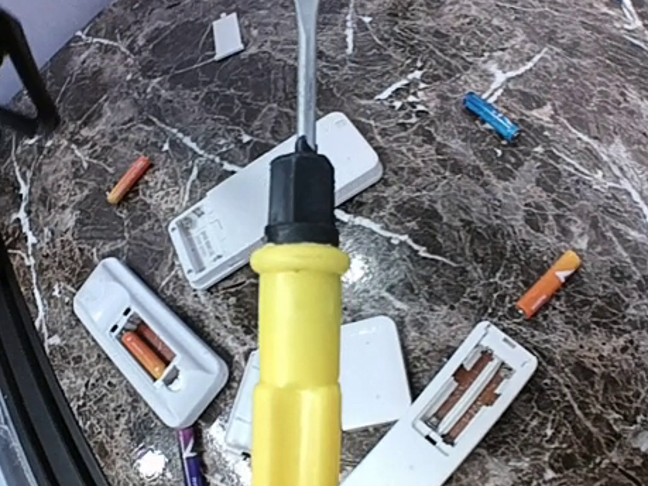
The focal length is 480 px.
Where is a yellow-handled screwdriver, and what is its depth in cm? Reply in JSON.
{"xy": [300, 264], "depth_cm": 8.2}
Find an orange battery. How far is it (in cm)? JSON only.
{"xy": [554, 279], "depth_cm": 21.9}
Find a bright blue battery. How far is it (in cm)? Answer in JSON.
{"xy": [476, 105], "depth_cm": 26.9}
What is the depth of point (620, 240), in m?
0.22
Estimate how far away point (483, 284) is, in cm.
24.1
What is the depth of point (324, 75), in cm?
33.0
